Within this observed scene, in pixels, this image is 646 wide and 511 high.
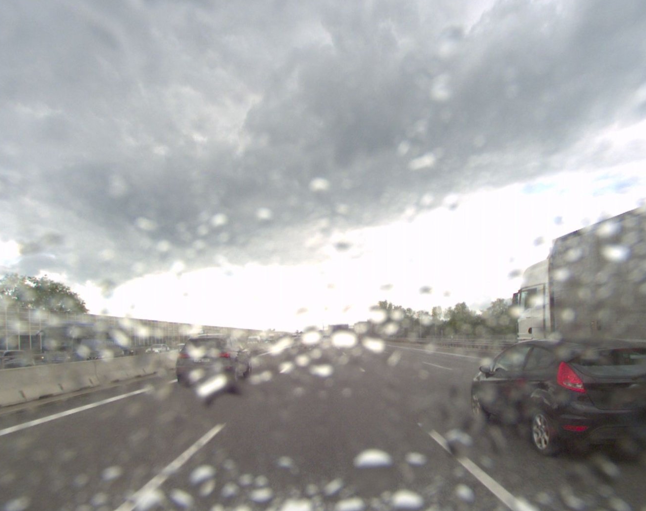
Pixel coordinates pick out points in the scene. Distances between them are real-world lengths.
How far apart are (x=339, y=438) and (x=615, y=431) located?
3613 mm

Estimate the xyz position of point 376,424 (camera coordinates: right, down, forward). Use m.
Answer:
(0.91, 2.81, 7.76)

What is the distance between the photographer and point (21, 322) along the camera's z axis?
52.2 m

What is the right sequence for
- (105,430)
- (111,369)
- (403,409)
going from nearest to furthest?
(105,430), (403,409), (111,369)

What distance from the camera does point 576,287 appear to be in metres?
12.2

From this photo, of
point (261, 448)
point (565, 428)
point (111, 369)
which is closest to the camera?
point (565, 428)

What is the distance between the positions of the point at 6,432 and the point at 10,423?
91cm

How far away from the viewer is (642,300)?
9645 mm

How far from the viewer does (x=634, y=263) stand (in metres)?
10.1

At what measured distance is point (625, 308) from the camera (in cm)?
1021

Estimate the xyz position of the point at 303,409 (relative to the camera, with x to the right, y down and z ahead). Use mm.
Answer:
(-412, 3111, 9401)

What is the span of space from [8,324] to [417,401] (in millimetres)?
53478

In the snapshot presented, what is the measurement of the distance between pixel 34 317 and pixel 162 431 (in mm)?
56645

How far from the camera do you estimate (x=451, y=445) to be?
614 cm

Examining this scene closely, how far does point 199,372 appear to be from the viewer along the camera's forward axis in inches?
484

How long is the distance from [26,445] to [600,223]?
12160 millimetres

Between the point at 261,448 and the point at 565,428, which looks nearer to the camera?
the point at 565,428

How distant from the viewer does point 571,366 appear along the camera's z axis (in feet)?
17.6

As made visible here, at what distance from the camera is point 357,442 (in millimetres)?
6260

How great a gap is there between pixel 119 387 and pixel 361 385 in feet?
25.1

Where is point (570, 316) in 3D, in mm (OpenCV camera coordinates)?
(6504, 1611, 12561)

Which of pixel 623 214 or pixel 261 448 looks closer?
pixel 261 448

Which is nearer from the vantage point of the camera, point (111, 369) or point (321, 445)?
point (321, 445)
